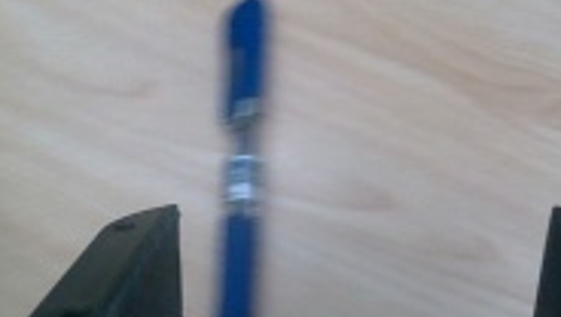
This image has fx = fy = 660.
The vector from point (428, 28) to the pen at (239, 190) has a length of 96 mm.
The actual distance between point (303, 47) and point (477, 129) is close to 68 mm.
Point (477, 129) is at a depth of 225 mm.
